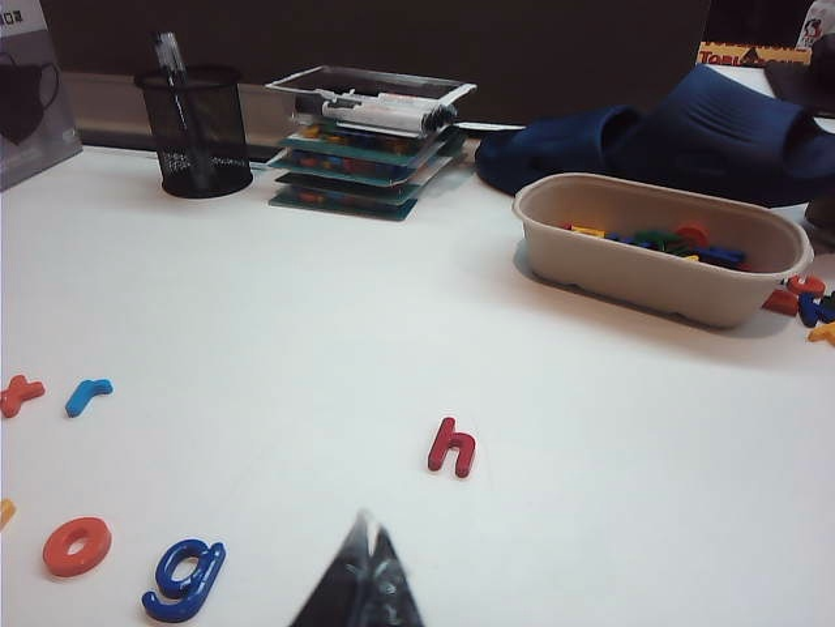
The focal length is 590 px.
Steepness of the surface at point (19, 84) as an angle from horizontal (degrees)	90°
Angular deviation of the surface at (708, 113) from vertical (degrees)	52°
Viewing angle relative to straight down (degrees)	56°
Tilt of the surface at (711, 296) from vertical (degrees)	17°
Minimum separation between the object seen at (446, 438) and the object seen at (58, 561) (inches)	5.4 inches
